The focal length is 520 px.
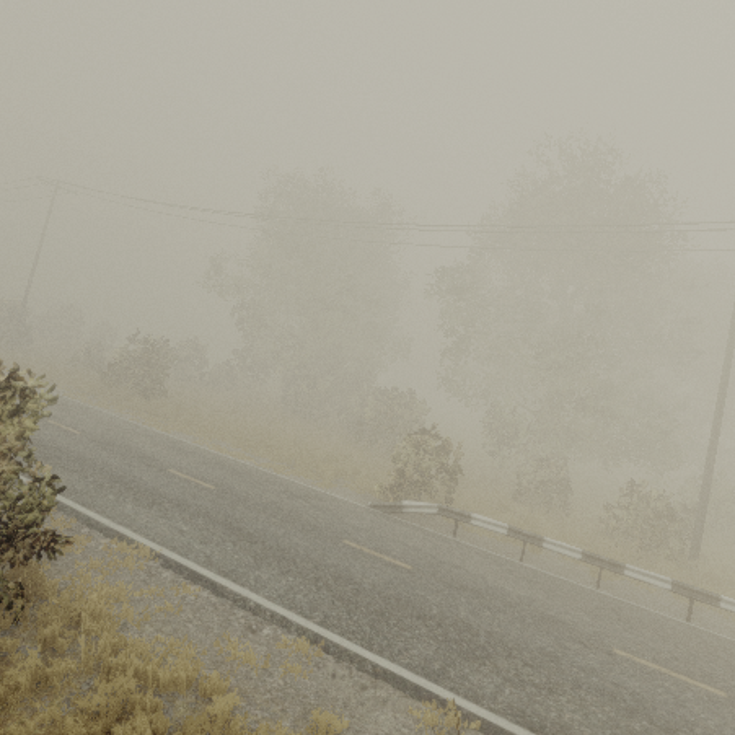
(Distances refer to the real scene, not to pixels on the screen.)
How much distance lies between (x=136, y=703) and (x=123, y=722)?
50cm

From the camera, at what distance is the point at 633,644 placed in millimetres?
10896

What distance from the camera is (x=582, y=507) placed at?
23723 mm

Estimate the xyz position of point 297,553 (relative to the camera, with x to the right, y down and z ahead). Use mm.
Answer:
(-1536, 3962, 11533)

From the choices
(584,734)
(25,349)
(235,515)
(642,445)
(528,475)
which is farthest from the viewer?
(25,349)

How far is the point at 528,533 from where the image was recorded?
1487cm

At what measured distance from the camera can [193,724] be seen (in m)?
5.95

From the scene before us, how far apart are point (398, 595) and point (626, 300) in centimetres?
2391

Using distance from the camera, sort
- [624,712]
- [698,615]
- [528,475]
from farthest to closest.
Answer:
[528,475] → [698,615] → [624,712]

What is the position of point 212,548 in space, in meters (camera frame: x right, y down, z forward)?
(-3.20, 3.68, 10.92)

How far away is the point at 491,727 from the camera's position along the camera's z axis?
25.0 feet

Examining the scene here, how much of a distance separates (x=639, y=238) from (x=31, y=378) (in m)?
24.6

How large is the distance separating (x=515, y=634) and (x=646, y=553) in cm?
1128

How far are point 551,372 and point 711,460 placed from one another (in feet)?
25.0

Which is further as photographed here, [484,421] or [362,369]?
[362,369]

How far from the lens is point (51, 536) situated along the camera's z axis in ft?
24.1

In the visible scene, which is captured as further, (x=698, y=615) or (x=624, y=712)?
(x=698, y=615)

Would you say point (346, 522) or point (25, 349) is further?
point (25, 349)

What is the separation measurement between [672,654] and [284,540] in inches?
318

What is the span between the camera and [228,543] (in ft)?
37.0

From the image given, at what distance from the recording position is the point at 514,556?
1559cm
